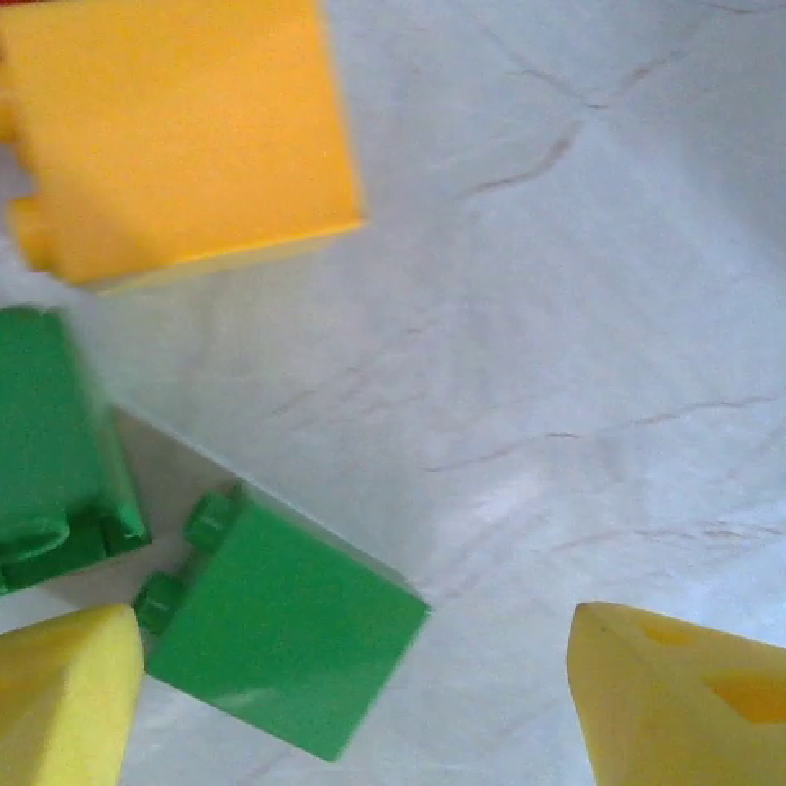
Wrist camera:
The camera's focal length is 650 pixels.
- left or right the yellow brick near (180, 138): left
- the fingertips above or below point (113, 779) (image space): above
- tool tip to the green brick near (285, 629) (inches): 0.6
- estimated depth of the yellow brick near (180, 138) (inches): 3.0
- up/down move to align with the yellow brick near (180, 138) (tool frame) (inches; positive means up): 2.6
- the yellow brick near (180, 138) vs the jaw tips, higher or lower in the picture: higher
